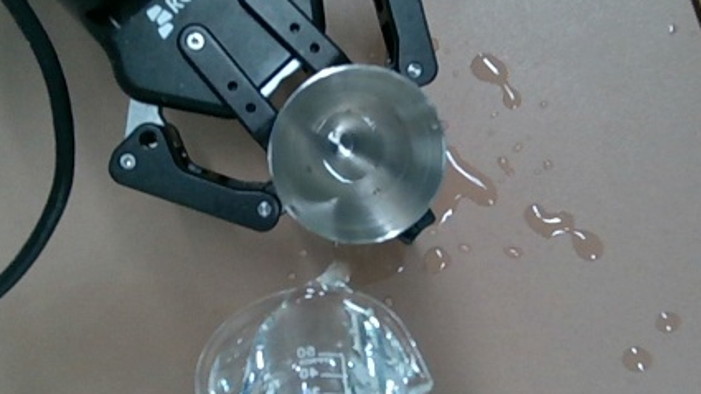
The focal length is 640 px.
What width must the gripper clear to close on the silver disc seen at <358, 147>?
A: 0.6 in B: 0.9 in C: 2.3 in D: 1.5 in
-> D
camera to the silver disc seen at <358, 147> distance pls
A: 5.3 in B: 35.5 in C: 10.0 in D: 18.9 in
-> A
